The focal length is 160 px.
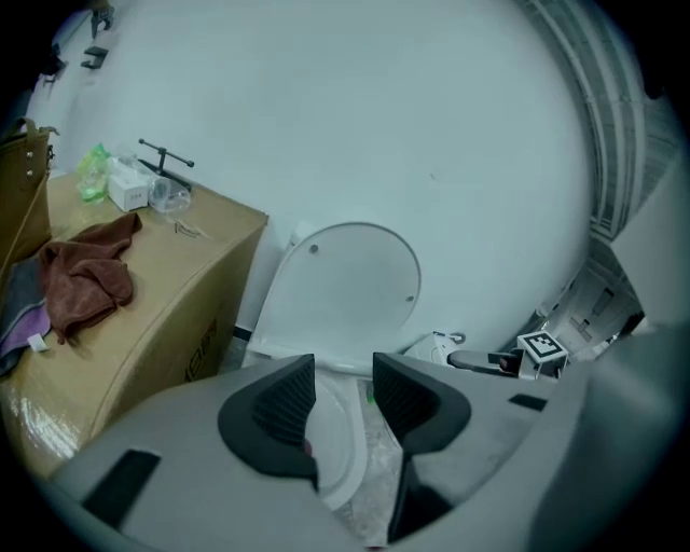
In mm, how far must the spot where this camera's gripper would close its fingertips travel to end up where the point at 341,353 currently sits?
396

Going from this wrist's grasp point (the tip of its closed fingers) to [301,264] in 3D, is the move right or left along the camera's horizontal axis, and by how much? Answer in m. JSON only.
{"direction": "left", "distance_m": 0.091}

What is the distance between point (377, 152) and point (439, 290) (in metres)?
0.641

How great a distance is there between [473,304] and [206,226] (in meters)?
1.225

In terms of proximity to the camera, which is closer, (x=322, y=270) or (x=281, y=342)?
(x=322, y=270)

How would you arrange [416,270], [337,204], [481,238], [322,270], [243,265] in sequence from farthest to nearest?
1. [481,238]
2. [337,204]
3. [243,265]
4. [416,270]
5. [322,270]

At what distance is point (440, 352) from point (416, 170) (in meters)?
0.815

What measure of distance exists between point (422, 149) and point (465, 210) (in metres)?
0.293

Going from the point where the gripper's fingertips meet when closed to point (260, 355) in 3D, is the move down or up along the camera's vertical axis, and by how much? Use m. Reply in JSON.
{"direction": "down", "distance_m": 0.154}

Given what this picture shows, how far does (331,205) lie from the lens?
47.8 centimetres

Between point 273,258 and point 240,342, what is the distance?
0.526 m

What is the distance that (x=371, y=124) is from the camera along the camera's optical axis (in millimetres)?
362

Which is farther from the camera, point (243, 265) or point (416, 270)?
point (243, 265)

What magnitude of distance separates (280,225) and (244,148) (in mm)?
263

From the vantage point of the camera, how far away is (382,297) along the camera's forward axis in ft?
1.268

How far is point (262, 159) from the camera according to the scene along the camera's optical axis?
0.382 m

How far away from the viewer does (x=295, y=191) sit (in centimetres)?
44.5

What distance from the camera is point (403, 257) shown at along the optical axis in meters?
0.349

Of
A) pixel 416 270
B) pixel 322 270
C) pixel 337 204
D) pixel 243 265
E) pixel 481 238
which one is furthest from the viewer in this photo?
pixel 481 238

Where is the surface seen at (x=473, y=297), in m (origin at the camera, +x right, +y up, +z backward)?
(0.742, -0.122, -0.780)

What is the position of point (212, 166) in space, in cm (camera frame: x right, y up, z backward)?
(-39.6, 33.2, -36.1)

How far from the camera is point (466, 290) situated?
74.2cm

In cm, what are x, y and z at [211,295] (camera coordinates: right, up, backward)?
(-25.1, -3.9, -26.2)

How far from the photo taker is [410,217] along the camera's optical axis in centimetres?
52.2

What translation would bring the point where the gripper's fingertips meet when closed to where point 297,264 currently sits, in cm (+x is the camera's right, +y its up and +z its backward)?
(-9.9, 7.5, -20.4)

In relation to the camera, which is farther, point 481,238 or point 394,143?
point 481,238

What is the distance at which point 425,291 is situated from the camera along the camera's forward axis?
707 mm
